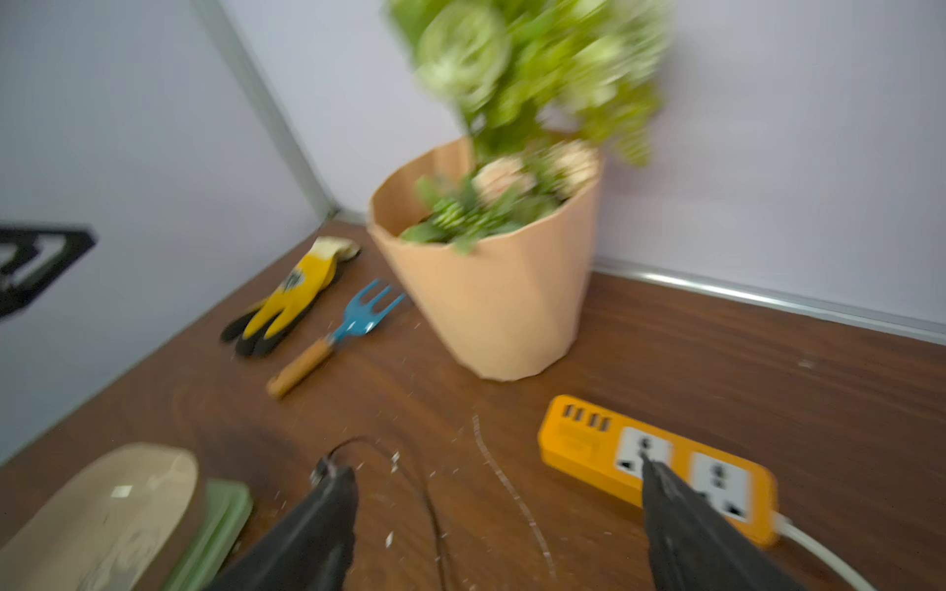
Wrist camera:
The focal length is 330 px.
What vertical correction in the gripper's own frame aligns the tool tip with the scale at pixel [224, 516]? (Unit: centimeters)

20.7 down

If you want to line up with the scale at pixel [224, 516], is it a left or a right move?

left

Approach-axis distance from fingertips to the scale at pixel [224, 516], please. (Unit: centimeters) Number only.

11.8

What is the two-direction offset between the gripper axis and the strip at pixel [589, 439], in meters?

0.080 right / 0.128 down

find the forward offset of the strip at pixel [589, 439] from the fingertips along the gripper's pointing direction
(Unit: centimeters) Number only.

13.1

